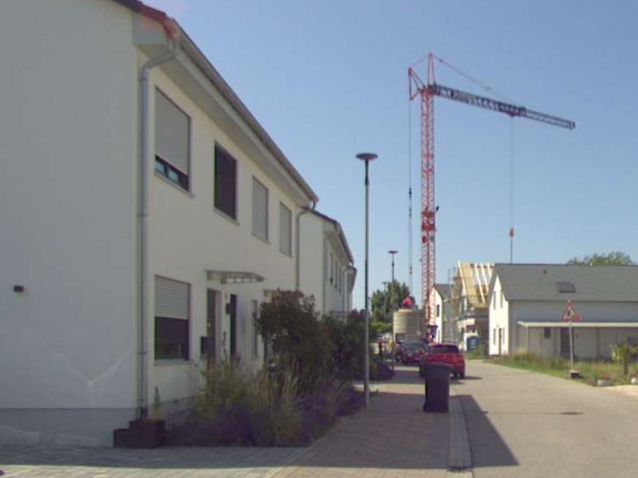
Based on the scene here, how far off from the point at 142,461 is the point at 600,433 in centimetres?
744

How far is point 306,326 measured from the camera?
720 inches

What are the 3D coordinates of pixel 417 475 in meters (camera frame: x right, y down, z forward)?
(1.17, 2.70, 9.66)

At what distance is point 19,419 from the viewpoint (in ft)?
40.4

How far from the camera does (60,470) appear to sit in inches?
392

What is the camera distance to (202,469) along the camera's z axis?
33.0ft

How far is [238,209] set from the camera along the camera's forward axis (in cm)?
1885

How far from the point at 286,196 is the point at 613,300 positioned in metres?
46.6

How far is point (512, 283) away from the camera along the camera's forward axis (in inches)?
2612

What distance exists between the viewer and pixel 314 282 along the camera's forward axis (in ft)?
106

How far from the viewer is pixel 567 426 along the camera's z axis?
14786 mm

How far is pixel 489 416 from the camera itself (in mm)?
17296

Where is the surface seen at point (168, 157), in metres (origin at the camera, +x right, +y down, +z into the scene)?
(-2.42, -1.27, 14.50)

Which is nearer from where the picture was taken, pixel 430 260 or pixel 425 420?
pixel 425 420

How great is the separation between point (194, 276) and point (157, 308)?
6.15 feet

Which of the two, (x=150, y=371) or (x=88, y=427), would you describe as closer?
(x=88, y=427)

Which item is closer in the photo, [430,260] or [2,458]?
[2,458]

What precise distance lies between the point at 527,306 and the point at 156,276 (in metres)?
54.2

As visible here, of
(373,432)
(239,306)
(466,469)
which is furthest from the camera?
(239,306)

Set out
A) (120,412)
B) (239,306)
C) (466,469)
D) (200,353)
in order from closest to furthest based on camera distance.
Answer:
(466,469) → (120,412) → (200,353) → (239,306)

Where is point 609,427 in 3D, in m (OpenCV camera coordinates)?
(5.20, 3.25, 14.36)

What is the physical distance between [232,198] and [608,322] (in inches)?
2039

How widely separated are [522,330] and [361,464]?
5574cm
